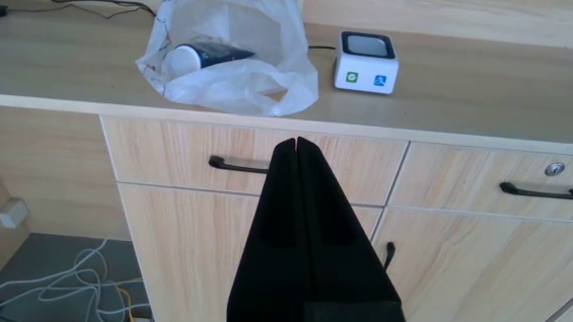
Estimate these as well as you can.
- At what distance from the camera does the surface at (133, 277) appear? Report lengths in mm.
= 1272
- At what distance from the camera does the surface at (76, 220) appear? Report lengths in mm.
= 1337
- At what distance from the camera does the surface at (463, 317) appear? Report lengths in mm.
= 754
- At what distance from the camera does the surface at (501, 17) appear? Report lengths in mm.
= 831
